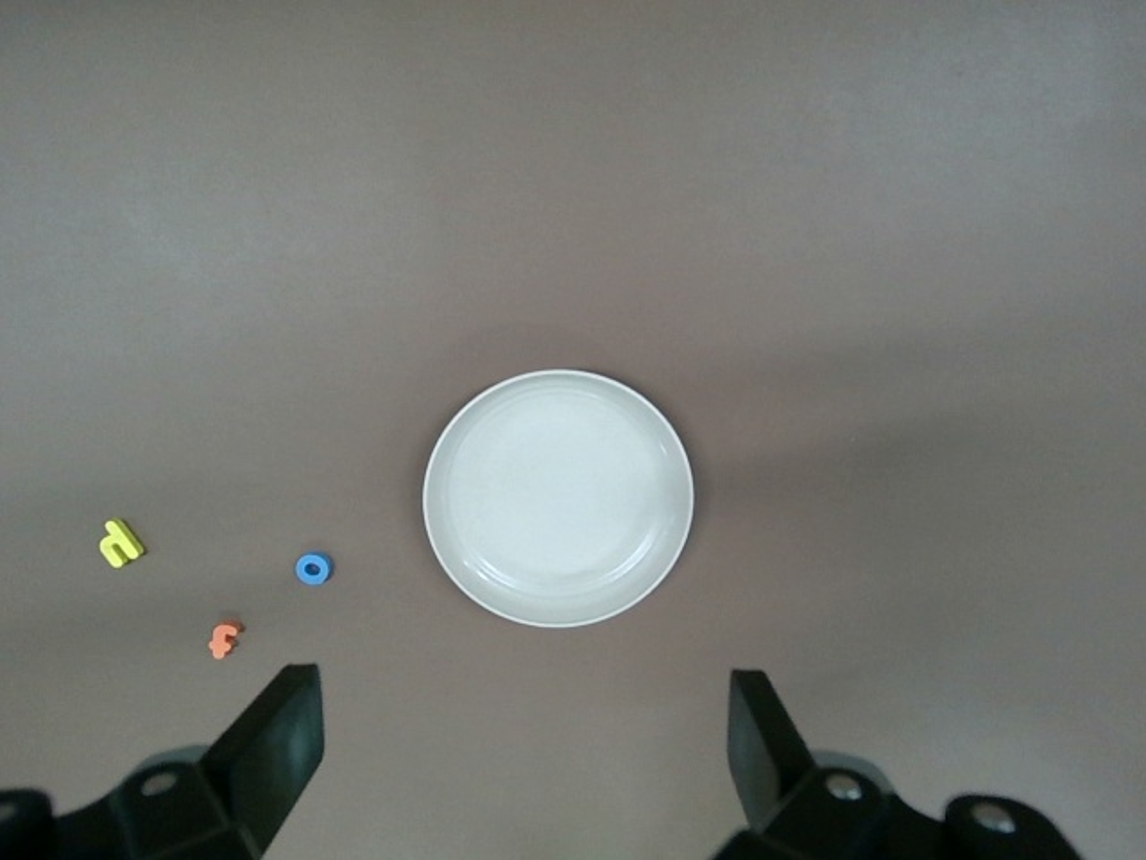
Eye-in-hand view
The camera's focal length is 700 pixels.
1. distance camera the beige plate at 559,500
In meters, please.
0.530
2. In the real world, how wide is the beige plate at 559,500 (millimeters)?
201
